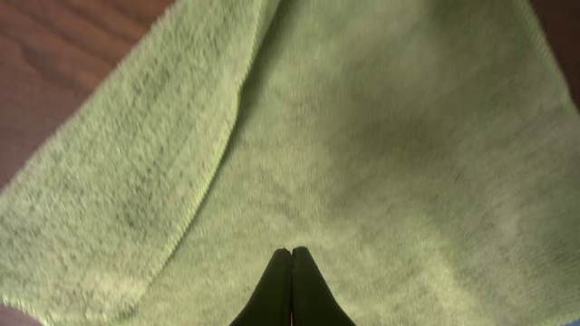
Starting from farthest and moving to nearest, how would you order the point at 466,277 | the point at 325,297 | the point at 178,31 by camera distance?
the point at 466,277 > the point at 178,31 > the point at 325,297

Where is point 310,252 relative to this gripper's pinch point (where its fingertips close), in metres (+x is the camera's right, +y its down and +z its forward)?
(0.013, 0.016, 0.069)

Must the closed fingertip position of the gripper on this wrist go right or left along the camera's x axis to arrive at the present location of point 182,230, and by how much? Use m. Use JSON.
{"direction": "left", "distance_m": 0.057}

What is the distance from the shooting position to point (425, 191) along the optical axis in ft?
0.53

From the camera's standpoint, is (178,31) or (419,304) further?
(419,304)

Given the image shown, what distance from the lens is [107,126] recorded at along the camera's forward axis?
0.15 meters

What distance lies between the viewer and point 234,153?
15.6 centimetres

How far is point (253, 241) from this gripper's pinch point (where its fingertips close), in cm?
7.0

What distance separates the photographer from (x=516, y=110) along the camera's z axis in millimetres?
157

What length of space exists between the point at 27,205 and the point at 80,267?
0.126 feet

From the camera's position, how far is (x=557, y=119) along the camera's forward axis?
0.519ft

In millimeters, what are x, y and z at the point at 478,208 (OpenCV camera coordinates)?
(107, 26, 163)

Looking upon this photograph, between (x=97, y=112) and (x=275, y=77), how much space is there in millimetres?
91

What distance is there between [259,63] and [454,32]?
0.10 metres

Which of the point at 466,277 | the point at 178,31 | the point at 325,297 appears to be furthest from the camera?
the point at 466,277

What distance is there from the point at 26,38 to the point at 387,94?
18.5 centimetres

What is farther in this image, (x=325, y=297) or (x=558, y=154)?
(x=558, y=154)

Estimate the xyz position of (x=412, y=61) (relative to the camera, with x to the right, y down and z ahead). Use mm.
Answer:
(65, -52, 152)

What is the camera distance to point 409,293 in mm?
168

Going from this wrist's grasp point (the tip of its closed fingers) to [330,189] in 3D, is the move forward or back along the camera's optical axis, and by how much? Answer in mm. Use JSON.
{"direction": "forward", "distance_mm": 65}

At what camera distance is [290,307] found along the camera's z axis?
2.77 inches

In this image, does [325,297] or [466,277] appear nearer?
[325,297]

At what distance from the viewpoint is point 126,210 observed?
0.496 feet

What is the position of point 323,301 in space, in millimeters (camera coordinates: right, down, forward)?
(8, 29, 61)

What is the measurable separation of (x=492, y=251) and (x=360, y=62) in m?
0.13

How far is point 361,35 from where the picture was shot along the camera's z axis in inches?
5.91

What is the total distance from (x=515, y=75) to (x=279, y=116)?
127mm
